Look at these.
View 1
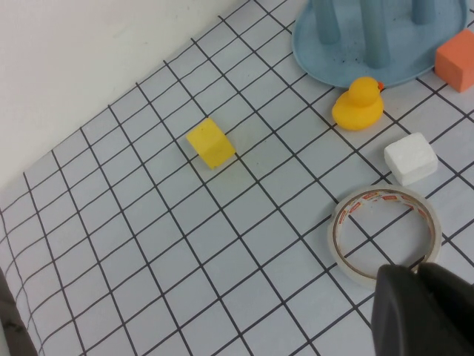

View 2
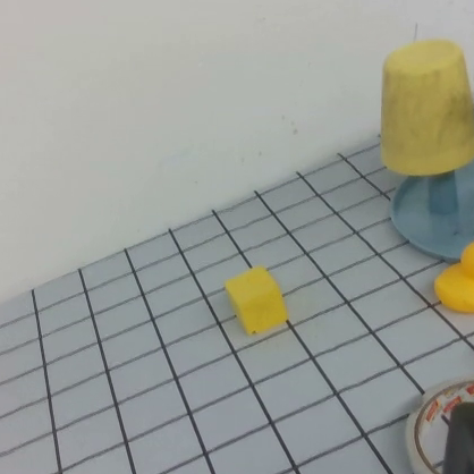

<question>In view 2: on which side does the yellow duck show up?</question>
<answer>right</answer>
